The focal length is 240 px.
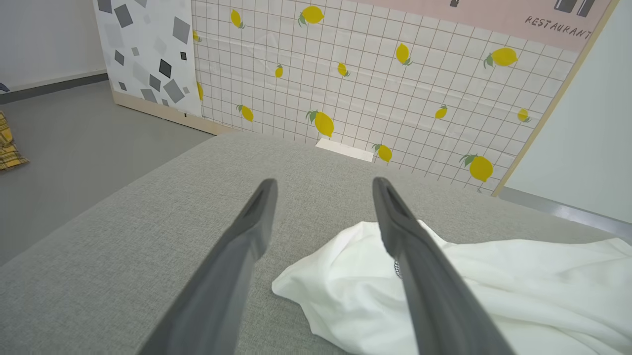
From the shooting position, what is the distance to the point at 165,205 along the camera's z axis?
268 millimetres

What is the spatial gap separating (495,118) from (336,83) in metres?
0.52

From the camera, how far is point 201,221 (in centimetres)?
25.3

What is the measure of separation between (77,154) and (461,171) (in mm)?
1411

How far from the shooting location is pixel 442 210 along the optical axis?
0.33 m

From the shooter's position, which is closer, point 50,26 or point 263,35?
point 263,35

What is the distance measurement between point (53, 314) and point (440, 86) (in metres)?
0.90

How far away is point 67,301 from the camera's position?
0.565ft

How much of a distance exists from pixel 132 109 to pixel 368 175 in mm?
1350

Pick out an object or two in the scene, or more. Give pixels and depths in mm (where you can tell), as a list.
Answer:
- garment [493,286]
- lemon-patterned panel [370,74]: 799 mm

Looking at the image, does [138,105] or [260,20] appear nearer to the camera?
[260,20]

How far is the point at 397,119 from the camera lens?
2.762ft

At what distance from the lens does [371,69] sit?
2.599 ft

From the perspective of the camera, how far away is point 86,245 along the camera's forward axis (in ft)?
0.71

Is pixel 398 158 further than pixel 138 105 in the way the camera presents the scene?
No

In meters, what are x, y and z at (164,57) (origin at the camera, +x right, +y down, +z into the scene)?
(-0.618, -0.462, 1.000)

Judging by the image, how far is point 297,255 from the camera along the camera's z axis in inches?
9.23

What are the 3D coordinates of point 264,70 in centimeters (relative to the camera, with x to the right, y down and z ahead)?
(-18.0, -36.5, 90.1)
